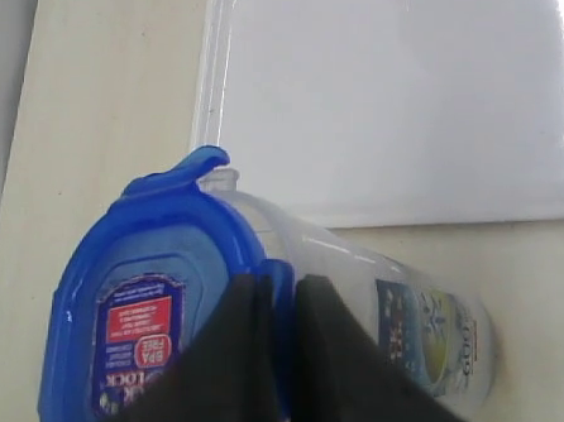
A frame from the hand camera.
Question: Can you tell how far the printed sticker @ (142, 339) is from the camera? Roughly is fine. Don't use digits. Write "None" for anything that's not in the picture.
Answer: fifteen centimetres

Question: please estimate depth for the tray @ (419, 62)
Roughly is fine. Don't use digits. Write "None" for anything that's not in the picture.
Answer: thirty-three centimetres

Question: Say the depth of pixel (457, 73). Roughly is fine. Don't use digits.
Answer: thirty-two centimetres

Question: Give me the depth of the blue lid @ (91, 291). Roughly is fine. Don't use digits. Write "None" for anything that's not in the picture.
Answer: sixteen centimetres

Question: Of pixel (412, 5) and pixel (374, 407), which sits deeper in the scene?
Answer: pixel (412, 5)

